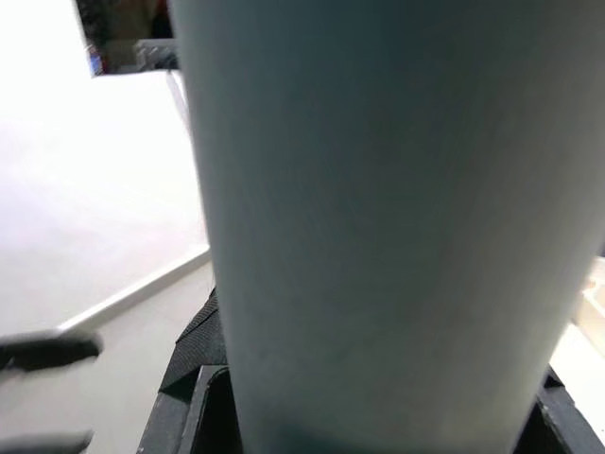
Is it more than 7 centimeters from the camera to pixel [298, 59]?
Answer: nope
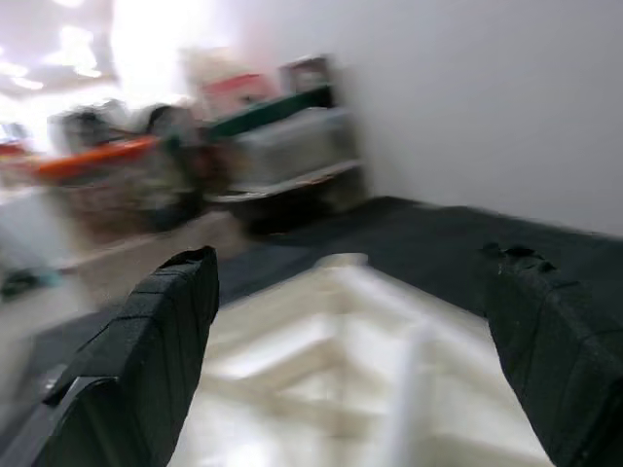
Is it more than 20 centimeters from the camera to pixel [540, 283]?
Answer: nope
